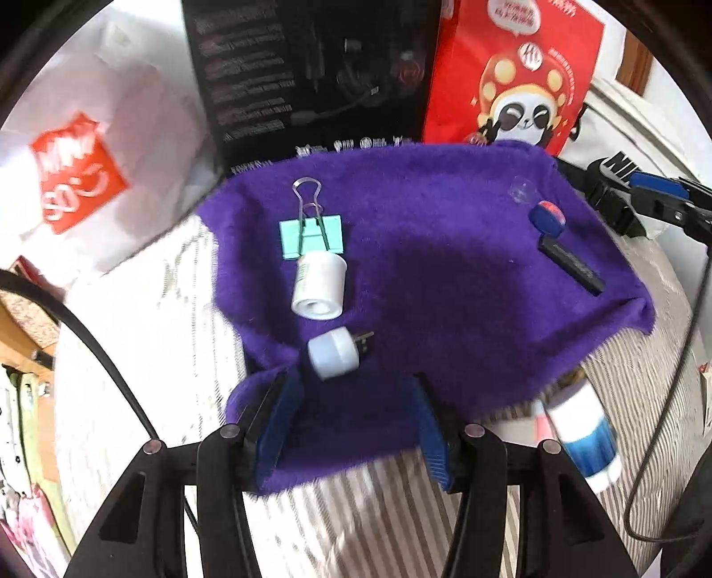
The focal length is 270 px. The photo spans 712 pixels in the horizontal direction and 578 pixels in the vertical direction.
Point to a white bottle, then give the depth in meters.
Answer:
(319, 286), 0.147 meters

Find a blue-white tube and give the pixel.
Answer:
(583, 436)

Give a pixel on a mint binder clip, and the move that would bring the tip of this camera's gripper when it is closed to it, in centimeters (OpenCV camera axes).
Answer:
(312,233), offset (-2.6, -8.6, 4.9)

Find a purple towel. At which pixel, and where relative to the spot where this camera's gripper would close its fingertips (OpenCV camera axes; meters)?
(436, 266), offset (0.061, -0.064, 0.056)

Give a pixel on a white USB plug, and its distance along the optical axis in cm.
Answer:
[336,352], 13.6 cm

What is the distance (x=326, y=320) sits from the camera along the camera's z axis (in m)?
0.17

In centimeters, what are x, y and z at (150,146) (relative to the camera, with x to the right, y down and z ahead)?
(-14.7, -11.9, 13.2)

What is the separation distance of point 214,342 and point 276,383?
0.280ft

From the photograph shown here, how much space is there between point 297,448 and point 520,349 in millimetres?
153

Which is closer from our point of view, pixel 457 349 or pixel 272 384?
pixel 272 384

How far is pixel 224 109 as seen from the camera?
0.17 m

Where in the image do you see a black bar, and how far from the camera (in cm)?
(571,266), 18.0 cm

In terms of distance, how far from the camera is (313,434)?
133mm

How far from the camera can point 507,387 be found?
0.15 meters

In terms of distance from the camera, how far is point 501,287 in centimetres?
18.0

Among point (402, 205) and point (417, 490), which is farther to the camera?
point (402, 205)

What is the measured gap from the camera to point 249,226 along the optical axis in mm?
170

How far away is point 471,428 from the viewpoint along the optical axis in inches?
3.00

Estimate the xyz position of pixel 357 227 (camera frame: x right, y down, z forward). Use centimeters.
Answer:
(0.5, -6.2, 20.1)

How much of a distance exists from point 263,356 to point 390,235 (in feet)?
0.42

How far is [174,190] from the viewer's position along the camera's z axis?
18.7 centimetres

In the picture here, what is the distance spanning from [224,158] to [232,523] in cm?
26.7

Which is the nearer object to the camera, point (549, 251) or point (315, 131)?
point (549, 251)
